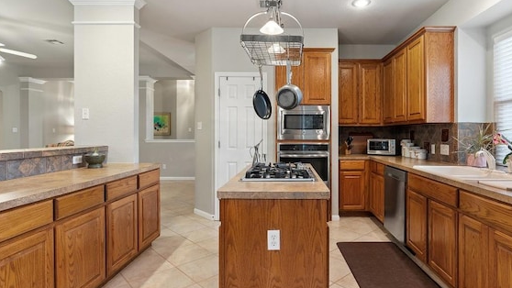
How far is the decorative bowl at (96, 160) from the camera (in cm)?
263.5
